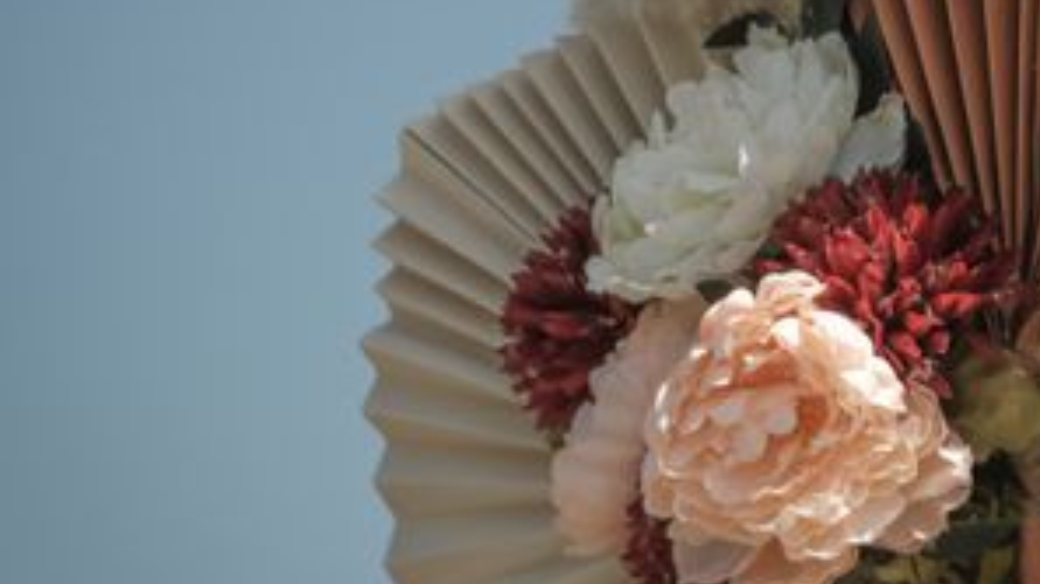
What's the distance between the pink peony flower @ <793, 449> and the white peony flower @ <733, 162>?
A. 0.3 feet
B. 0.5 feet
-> B.
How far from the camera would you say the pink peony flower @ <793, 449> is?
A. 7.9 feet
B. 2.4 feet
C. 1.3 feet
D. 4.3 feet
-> D.
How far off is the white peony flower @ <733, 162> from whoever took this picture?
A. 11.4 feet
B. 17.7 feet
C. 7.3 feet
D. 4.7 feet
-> D.
